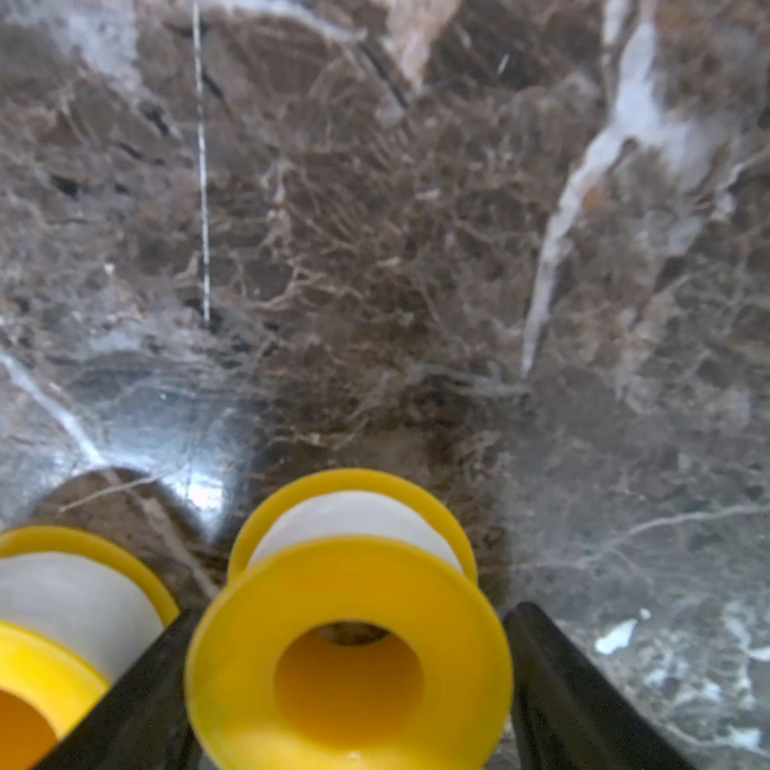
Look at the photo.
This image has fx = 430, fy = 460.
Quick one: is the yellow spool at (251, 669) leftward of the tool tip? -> yep
